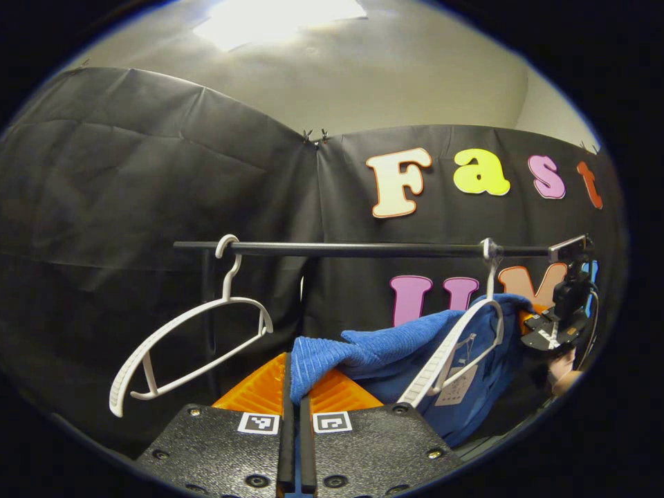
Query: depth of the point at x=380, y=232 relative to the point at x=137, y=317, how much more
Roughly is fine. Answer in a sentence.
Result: It's 22 in farther away.
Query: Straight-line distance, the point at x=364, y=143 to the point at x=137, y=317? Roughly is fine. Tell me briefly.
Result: Approximately 47 in.
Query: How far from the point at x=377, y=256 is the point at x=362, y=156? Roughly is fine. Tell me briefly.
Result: 36 in or so.
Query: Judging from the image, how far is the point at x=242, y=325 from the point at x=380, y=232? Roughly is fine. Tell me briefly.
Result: 24 in
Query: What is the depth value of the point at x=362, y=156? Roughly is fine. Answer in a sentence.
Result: The camera is 39 in from the point at x=362, y=156.
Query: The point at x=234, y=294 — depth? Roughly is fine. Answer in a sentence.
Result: The point at x=234, y=294 sits about 23 in away.
